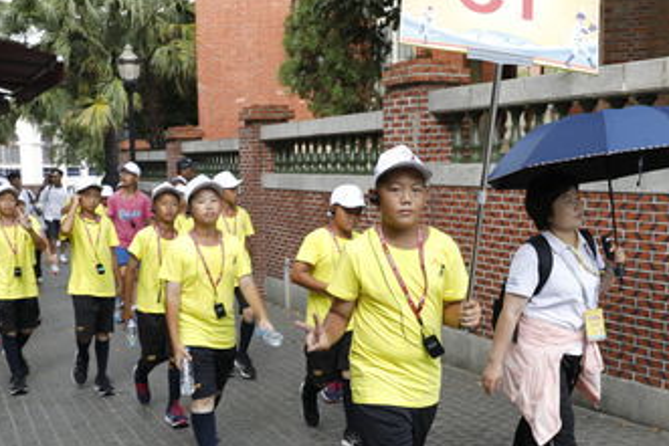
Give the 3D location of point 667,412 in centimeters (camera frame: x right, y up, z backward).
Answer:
(249, -142, -613)

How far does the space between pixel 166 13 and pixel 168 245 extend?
65.7 ft

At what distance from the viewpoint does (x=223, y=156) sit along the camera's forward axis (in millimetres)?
16825

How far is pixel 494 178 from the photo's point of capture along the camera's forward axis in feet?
14.7

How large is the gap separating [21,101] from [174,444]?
1412 cm

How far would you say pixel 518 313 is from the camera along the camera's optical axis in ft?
13.8

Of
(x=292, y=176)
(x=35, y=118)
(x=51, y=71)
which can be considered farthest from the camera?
(x=35, y=118)

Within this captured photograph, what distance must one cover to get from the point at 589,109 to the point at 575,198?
2913 mm

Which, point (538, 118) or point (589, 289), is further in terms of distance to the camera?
point (538, 118)

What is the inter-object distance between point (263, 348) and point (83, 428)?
10.9 feet

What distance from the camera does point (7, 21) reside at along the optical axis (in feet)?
82.1

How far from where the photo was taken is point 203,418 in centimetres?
522

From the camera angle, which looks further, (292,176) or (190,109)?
(190,109)

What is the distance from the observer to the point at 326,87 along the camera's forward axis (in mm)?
14209

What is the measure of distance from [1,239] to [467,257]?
4539 millimetres

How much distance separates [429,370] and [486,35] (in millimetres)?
2205

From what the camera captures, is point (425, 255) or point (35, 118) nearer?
point (425, 255)

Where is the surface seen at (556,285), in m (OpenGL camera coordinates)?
(1.17, -0.33, -4.37)

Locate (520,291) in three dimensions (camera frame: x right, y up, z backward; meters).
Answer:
(0.94, -0.35, -4.21)

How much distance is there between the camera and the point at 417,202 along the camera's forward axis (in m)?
3.61

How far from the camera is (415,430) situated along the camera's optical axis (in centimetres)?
363

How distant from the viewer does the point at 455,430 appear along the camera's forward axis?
6.40 m

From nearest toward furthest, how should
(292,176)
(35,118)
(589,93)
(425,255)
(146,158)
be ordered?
(425,255), (589,93), (292,176), (146,158), (35,118)
